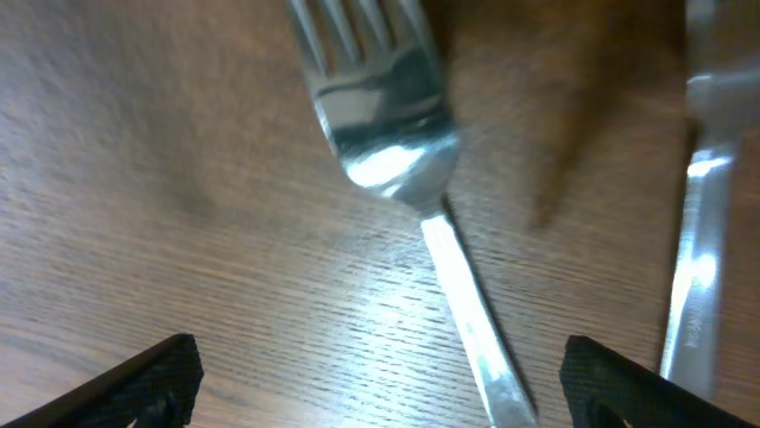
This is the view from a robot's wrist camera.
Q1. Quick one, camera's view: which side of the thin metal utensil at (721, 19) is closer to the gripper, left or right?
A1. left

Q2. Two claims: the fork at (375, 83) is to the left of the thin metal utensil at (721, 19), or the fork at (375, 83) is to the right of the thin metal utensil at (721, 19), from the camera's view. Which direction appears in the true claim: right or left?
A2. left

